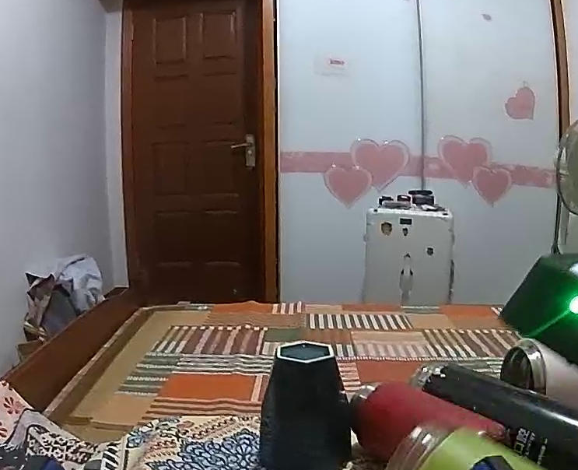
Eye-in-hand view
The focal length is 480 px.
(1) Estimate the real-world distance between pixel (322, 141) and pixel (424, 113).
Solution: 0.52 metres
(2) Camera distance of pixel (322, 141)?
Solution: 2.25 metres
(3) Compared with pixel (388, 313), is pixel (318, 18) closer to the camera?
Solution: no
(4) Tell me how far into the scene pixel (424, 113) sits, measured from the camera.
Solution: 2.22 metres
